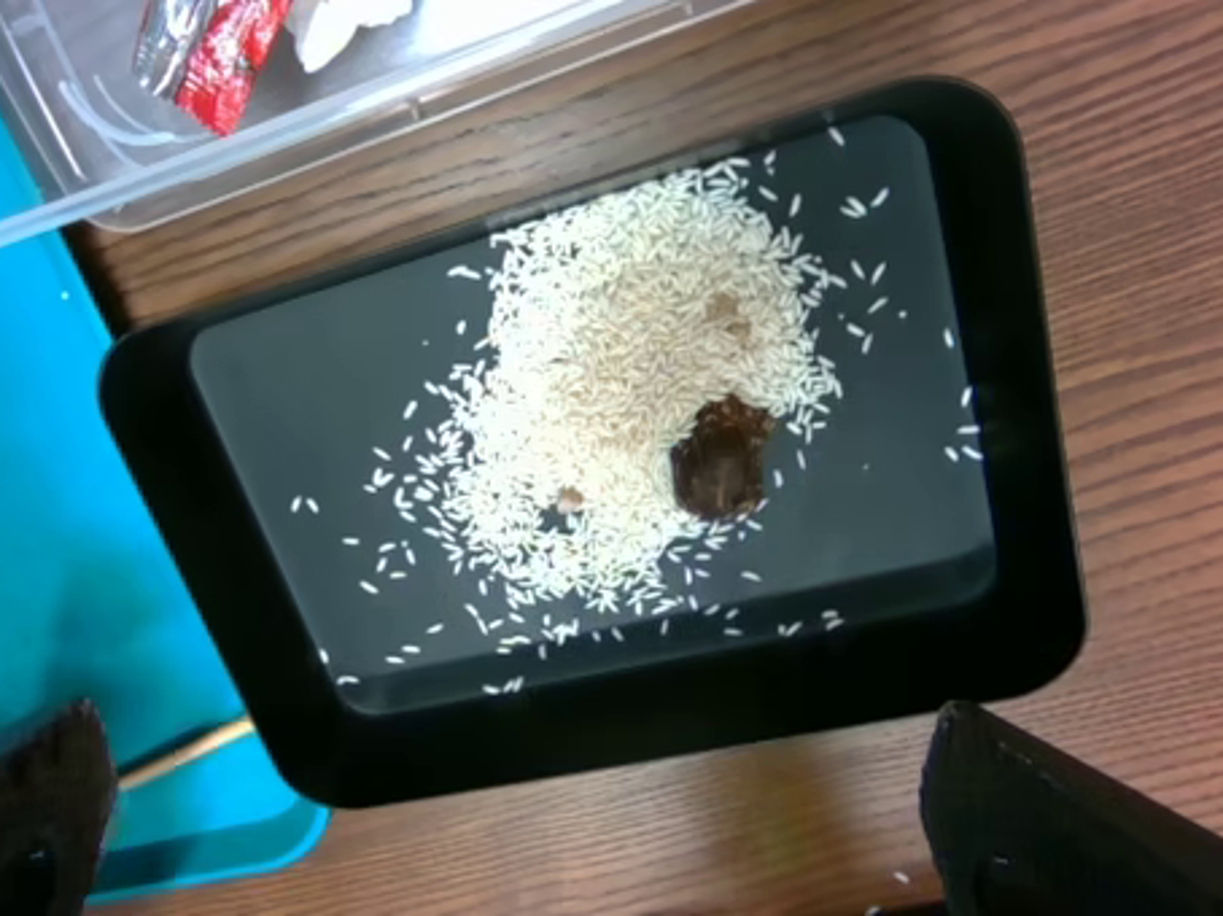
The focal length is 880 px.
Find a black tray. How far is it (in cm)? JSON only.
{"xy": [157, 418], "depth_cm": 30.0}
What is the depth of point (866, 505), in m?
0.295
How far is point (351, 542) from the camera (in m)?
0.326
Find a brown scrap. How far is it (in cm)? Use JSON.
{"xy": [725, 453], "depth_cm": 27.9}
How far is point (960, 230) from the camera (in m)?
0.259
